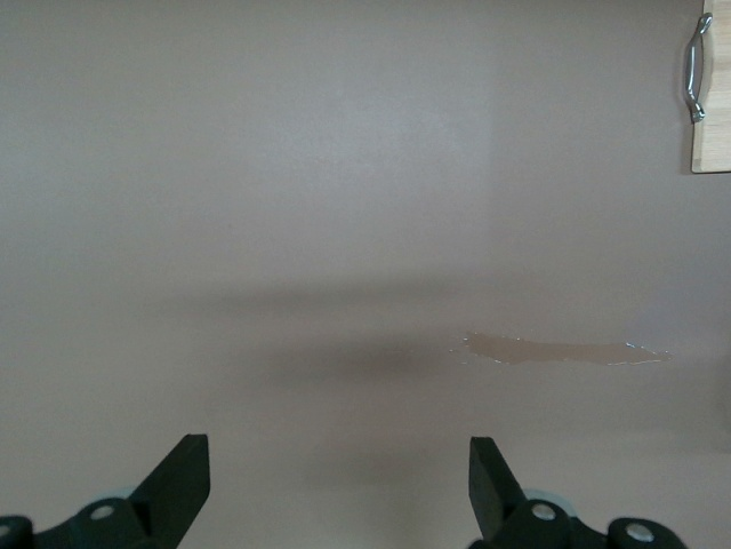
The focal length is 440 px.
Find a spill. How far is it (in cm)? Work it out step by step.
Location: (504, 349)
Edges: (467, 346), (666, 360)
Size in pixels = √((666 - 467)² + (360 - 346)²) = 199 px
Real size ≈ 27.2 cm
Depth = focal length · real size / size in pixels = 440 · 27.2 / 199 = 60.1 cm
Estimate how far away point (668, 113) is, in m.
0.531
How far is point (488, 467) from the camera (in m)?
0.130
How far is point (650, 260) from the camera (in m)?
0.563
